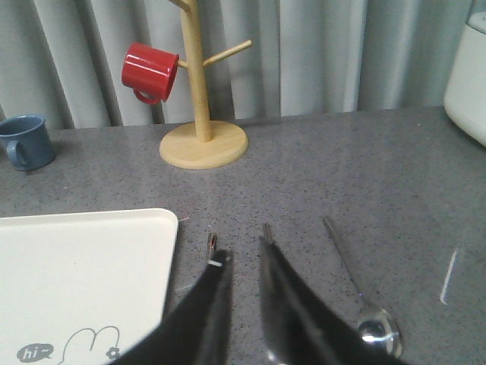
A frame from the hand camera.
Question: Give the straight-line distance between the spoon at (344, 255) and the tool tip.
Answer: Approximately 32.0 centimetres.

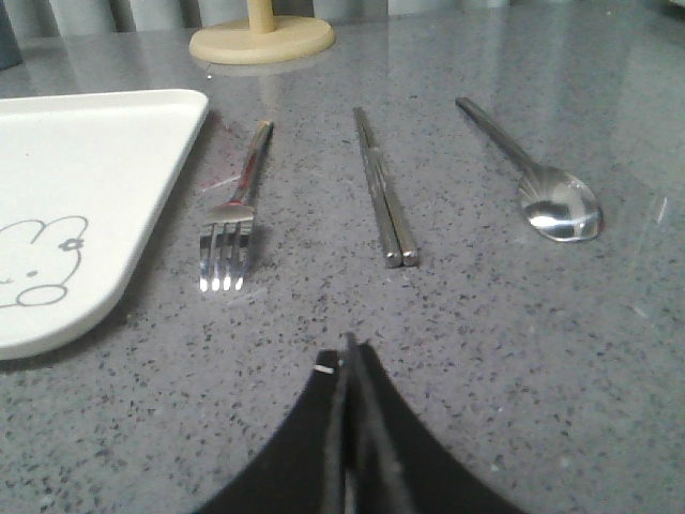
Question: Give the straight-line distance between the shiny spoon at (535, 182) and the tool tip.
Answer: Approximately 20.3 centimetres.

